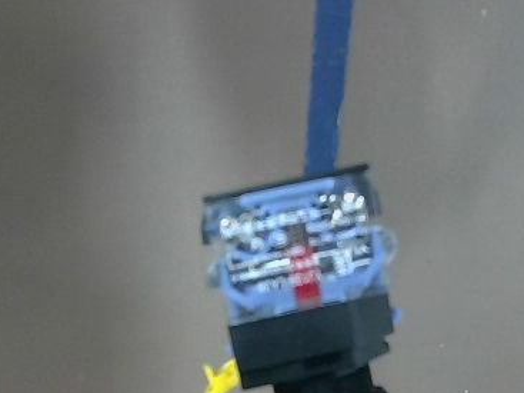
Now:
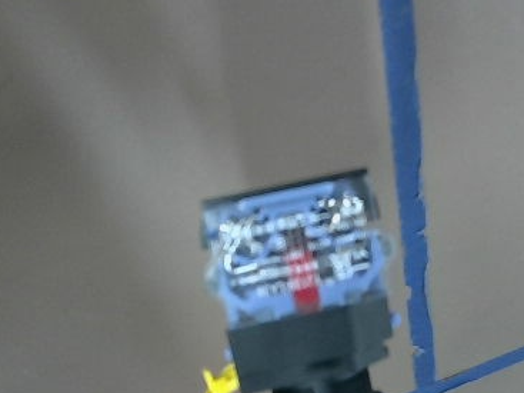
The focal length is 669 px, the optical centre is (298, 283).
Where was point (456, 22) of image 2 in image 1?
[386, 77]
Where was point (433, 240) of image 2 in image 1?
hidden
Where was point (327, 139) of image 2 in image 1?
[234, 156]
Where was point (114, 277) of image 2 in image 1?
out of view
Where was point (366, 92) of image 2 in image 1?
[283, 119]
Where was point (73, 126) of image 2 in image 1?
out of view
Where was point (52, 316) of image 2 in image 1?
out of view
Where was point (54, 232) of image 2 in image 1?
out of view
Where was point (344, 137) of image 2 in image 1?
[252, 161]
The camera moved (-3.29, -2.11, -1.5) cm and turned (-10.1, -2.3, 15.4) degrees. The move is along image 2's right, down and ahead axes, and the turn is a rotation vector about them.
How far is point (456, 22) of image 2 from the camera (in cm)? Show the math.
Match in image 1: (386, 77)
Lens distortion: small
Corrected for the turn = (386, 77) rotated by (10.1, 2.3, -15.4) degrees = (342, -83)
Disparity in x = 342 - 456 = -114 px
Pixels from centre = 342 - 298 = 44 px
Depth = (focal length * move right - pixels from centre * move ahead) / disparity = (669 * (-3.29) - 44 * (-1.5)) / (-114) = (-2201.01 - (-66)) / (-114) = -2135.01 / (-114) = 18.7 cm
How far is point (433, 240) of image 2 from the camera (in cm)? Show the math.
Match in image 1: hidden, so can't triangulate
Depth by eye ~ 23.7 cm
